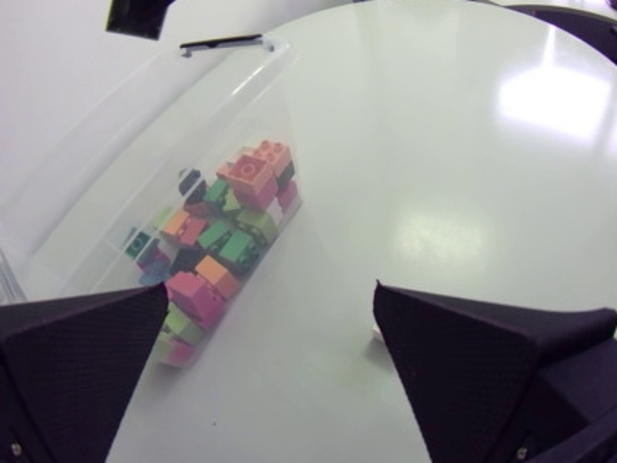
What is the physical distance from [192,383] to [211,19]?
2.450 ft

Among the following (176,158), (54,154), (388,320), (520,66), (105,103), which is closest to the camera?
(388,320)

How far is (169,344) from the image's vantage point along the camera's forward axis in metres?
0.24

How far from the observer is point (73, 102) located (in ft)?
1.40

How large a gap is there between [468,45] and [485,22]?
0.576 feet

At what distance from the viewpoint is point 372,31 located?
62.5cm

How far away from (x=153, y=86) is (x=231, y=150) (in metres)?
0.17

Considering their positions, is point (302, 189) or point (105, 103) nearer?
point (105, 103)

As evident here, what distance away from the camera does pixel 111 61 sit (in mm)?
463

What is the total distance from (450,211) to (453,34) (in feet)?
1.61

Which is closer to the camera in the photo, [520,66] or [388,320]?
[388,320]

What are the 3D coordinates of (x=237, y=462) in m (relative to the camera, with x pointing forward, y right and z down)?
(0.217, -0.051, 0.191)

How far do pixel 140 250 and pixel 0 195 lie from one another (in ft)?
1.41

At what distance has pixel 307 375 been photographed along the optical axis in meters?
0.26

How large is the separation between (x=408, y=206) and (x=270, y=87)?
0.615ft

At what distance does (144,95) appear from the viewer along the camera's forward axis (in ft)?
0.99

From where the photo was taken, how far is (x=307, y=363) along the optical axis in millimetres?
262

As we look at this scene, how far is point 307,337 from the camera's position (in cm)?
27.7

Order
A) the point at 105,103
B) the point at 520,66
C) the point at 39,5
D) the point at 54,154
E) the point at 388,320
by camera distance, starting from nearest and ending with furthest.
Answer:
1. the point at 388,320
2. the point at 54,154
3. the point at 105,103
4. the point at 39,5
5. the point at 520,66

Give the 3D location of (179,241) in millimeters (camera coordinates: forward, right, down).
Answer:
(210, -87, 8)

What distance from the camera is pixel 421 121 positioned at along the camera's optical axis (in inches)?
16.23

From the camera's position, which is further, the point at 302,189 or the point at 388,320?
the point at 302,189

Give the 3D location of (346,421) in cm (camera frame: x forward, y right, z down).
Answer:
(22.7, 3.3, 14.9)
